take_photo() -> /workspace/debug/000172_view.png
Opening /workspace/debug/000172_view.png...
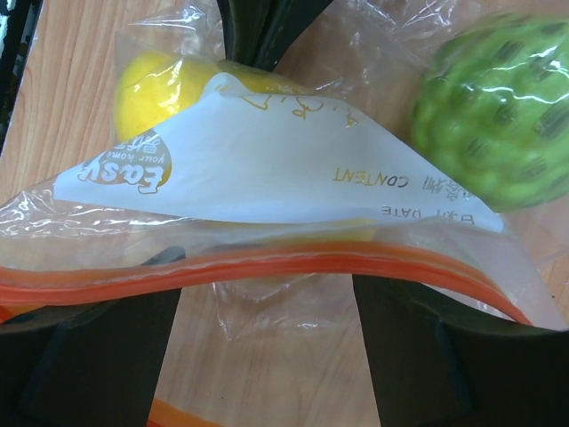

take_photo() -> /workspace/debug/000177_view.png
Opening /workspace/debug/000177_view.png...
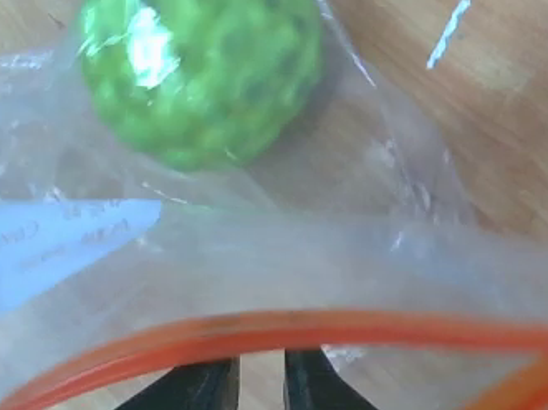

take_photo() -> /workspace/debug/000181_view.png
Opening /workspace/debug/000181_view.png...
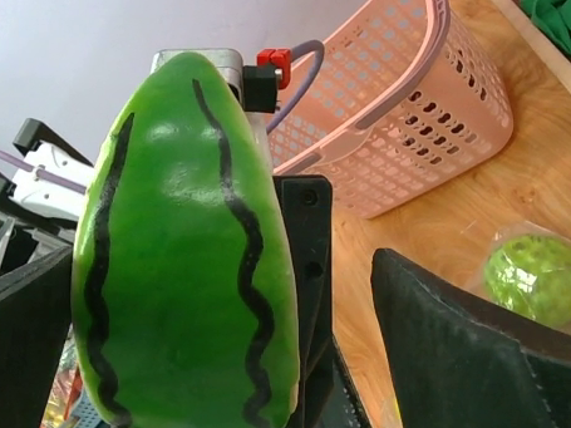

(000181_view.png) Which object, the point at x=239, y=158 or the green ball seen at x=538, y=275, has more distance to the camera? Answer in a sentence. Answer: Seen from the camera, of the point at x=239, y=158 and the green ball seen at x=538, y=275 the further one is the green ball seen at x=538, y=275.
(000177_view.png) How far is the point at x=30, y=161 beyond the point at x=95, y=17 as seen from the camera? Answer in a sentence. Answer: Seen from the camera, the point at x=30, y=161 lies further off than the point at x=95, y=17 by about 0.093 metres.
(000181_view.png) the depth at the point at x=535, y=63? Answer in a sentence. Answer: The point at x=535, y=63 appears at a camera distance of 0.577 metres.
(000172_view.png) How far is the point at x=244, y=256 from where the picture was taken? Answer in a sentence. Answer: Measured from the camera, the point at x=244, y=256 is 0.098 metres away.
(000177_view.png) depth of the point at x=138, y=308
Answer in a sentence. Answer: Seen from the camera, the point at x=138, y=308 lies at a depth of 0.259 metres.
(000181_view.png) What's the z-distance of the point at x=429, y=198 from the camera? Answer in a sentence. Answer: Seen from the camera, the point at x=429, y=198 lies at a depth of 0.613 metres.
